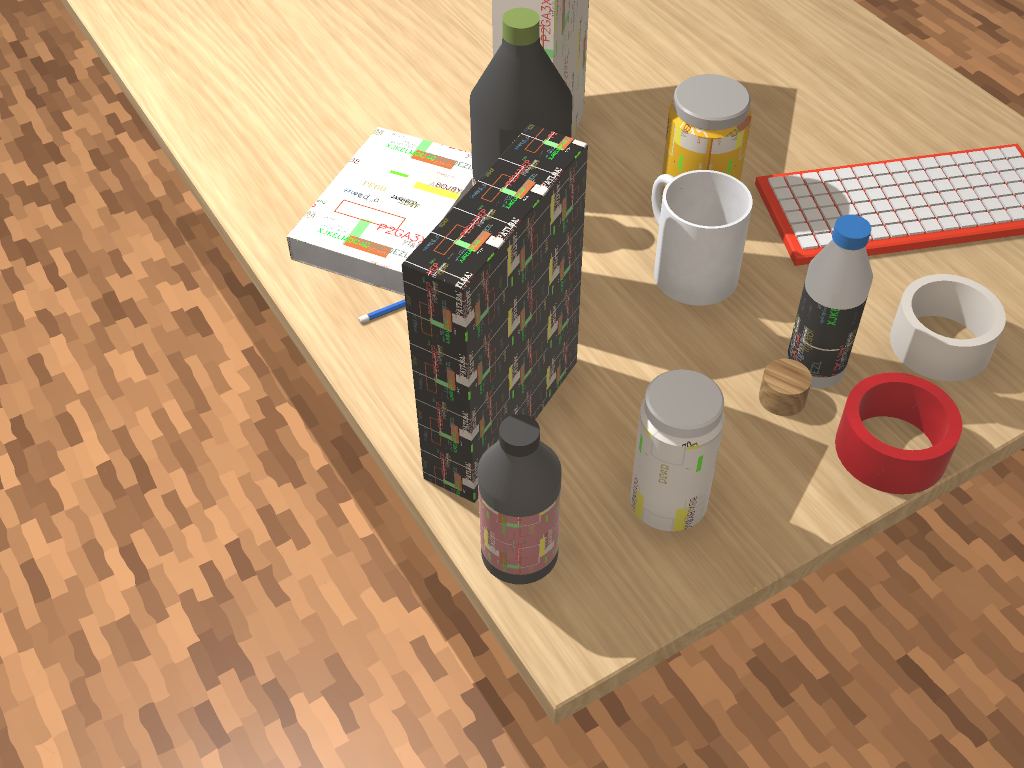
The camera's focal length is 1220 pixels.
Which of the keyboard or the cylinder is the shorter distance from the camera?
cylinder
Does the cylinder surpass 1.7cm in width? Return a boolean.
true
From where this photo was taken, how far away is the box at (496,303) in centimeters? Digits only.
91.5
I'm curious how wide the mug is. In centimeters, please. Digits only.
8.2
